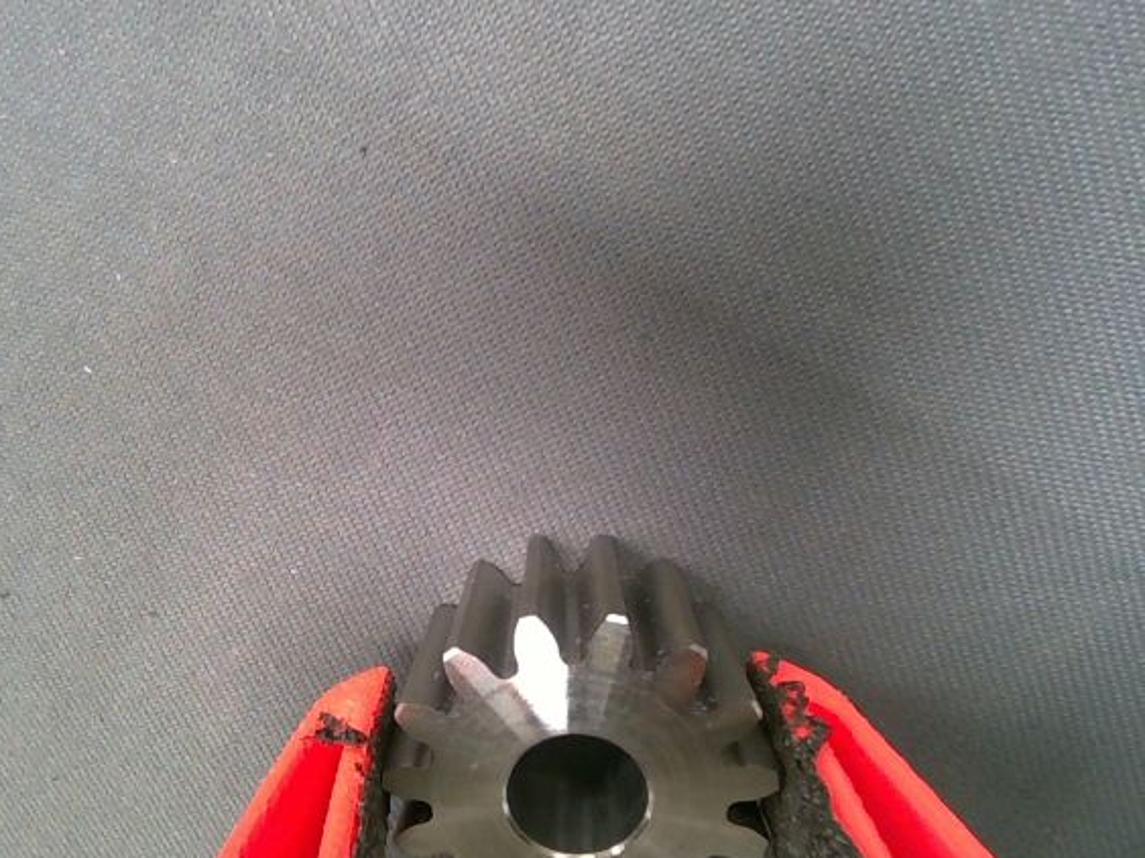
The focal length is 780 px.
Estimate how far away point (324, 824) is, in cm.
7.2
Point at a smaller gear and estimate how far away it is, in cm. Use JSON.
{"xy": [578, 783], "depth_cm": 8.8}
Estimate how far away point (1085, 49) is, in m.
0.081
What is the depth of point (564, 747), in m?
0.090
